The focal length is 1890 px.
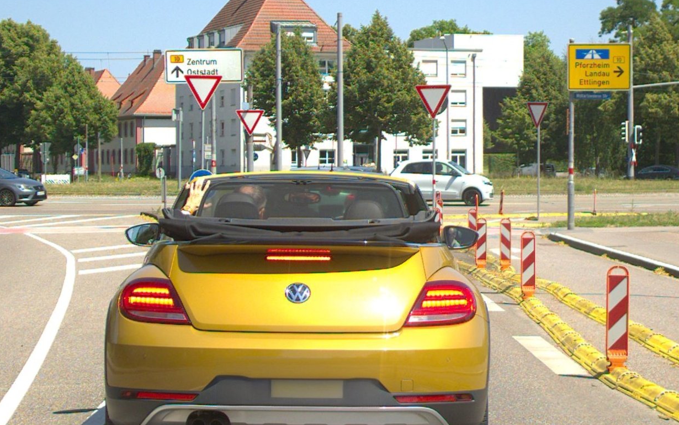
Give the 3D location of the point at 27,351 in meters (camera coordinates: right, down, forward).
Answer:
(-2.49, 1.10, 15.14)

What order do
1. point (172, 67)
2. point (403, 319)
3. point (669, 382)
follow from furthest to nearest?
point (172, 67) → point (669, 382) → point (403, 319)

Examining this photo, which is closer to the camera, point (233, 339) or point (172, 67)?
point (233, 339)

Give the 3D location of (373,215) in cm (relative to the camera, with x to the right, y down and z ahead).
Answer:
(17, 1, 956)

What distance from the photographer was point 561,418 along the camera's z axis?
36.6ft

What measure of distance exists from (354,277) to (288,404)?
0.67 meters

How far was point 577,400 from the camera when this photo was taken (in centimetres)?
1209

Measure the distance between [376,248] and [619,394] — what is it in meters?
4.38

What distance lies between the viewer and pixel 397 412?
8.06m

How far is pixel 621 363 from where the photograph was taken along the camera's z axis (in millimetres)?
13927

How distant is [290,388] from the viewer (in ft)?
26.6

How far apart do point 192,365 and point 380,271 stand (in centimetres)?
95

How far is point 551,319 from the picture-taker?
1811cm

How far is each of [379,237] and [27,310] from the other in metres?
11.5

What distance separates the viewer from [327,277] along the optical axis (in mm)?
8307

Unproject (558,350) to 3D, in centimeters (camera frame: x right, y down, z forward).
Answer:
(178, 111, 1533)

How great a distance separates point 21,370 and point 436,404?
634cm

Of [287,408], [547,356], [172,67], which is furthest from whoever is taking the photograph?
[172,67]

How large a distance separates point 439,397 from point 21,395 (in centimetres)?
478

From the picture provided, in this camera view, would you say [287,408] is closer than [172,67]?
Yes

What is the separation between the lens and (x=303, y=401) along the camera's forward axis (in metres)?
8.18

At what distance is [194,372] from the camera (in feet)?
26.4
